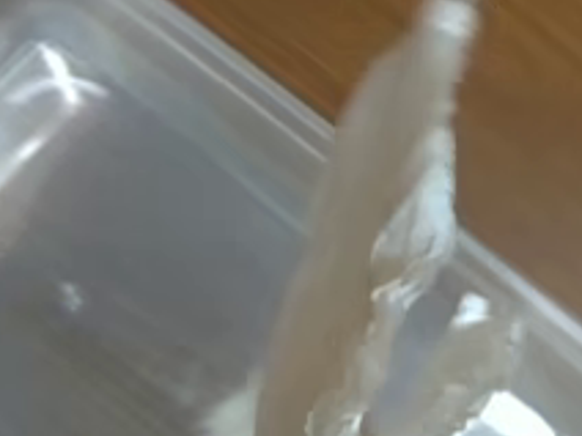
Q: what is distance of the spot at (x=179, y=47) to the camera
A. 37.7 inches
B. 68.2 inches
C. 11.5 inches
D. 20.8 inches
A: C
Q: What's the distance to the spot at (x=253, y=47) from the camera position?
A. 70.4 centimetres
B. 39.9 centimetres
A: B
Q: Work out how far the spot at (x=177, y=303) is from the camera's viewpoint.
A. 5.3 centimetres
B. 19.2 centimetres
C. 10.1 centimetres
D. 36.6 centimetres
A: D
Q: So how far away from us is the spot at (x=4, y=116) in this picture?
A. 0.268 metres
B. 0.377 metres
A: B
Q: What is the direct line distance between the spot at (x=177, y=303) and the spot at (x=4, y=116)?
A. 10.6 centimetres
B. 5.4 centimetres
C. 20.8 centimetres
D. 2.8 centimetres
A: A
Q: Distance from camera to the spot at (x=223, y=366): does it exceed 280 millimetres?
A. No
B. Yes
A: B
